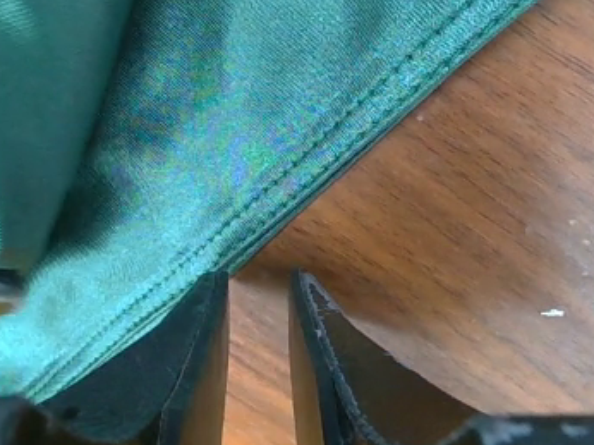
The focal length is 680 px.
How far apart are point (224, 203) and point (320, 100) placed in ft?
0.106

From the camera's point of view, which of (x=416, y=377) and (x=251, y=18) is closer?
(x=416, y=377)

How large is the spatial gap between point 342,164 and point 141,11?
4.9 centimetres

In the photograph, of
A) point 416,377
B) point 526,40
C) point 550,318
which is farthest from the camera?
point 550,318

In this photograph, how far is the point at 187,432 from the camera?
6.9 centimetres

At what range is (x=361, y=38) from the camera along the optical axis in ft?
0.399

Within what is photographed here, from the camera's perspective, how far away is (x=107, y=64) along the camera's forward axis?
0.126 metres

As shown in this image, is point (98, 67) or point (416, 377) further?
point (98, 67)

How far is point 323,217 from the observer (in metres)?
0.143

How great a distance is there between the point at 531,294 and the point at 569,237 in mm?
15

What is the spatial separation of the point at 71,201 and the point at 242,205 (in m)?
0.041

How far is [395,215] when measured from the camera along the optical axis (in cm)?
13.8

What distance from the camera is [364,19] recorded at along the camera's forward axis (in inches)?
4.70

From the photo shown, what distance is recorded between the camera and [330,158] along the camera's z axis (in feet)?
0.436

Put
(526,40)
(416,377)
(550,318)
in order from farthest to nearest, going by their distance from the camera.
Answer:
1. (550,318)
2. (526,40)
3. (416,377)

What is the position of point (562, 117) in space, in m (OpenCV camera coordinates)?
(0.046, -0.018, 0.118)

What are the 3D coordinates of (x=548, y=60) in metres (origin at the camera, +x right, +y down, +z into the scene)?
(0.042, -0.027, 0.114)

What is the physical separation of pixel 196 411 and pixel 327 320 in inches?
1.47

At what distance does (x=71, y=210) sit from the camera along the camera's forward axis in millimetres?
153

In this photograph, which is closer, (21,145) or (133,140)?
(21,145)

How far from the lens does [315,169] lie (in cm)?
13.5

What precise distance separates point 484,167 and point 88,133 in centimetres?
7.8

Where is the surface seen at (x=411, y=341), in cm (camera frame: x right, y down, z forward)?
(2.5, 2.6, 15.1)
